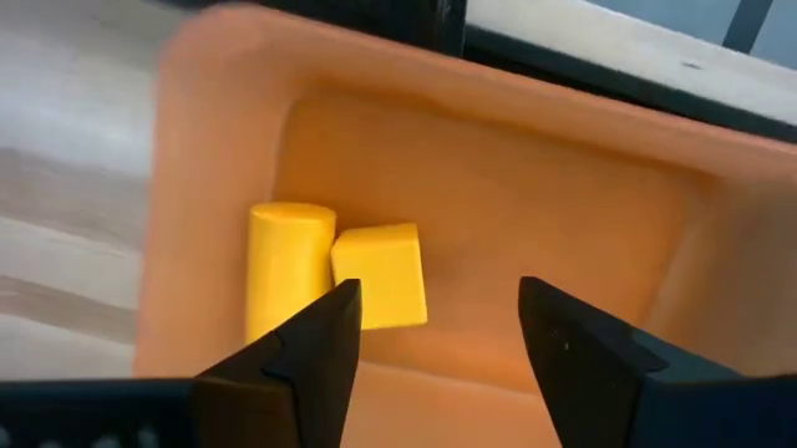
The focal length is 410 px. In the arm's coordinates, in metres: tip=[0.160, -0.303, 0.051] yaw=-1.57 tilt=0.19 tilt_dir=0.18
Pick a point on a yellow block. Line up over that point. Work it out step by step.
Yellow block: at (377, 250)
Going straight down, the gripper lands at: (436, 244)
Offset right in the image: about -0.021 m
Offset up in the image: about 0.005 m
Image right, in the arm's axes = (cos(yaw), sin(yaw)) = (cos(-1.57), sin(-1.57)) = (0.001, -1.000)
Image up, in the arm's axes = (-sin(yaw), cos(yaw)) = (1.000, 0.001)
Move = offset right * image right + offset up * image up = -0.021 * (0.001, -1.000) + 0.005 * (1.000, 0.001) = (0.005, 0.021) m
Target = tip + move = (0.160, -0.303) + (0.005, 0.021) = (0.165, -0.282) m
Distance to move = sqrt(0.005^2 + 0.021^2) = 0.022 m
Lined up before the move (within 0.02 m)? 0.022 >= 0.02, so no
